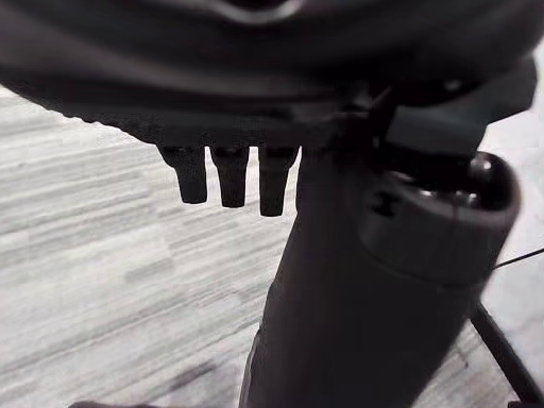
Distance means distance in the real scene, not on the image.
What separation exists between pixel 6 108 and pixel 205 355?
692mm

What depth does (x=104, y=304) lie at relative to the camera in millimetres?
573

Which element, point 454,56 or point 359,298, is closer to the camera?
point 454,56

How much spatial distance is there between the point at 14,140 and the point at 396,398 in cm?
85.6

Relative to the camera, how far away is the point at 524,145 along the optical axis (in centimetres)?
57.0

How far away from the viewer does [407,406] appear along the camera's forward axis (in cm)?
8.3

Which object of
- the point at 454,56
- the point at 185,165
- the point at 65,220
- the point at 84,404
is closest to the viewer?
the point at 454,56

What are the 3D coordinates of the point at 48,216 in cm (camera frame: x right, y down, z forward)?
(-43.9, 2.4, 62.4)

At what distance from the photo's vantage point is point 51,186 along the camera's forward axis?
0.654 m

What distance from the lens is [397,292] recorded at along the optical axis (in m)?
0.063

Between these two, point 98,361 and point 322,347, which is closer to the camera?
point 322,347

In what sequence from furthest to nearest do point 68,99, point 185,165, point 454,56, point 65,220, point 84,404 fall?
1. point 65,220
2. point 84,404
3. point 185,165
4. point 68,99
5. point 454,56

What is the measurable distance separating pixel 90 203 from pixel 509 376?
39.04 inches

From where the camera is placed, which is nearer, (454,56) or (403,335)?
(454,56)

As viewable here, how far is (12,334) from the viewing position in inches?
20.43

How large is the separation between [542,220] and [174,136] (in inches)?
28.50

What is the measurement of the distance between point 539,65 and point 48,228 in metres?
0.901

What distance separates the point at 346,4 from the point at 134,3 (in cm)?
3.4

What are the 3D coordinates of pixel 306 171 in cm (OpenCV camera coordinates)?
(0.7, -0.7, 6.9)

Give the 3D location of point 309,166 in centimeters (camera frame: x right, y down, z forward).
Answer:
(0.8, -0.8, 6.7)

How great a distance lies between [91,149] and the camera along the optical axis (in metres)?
0.717

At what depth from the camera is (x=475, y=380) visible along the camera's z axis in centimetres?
70.9

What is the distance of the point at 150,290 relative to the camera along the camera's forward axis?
60.4 cm
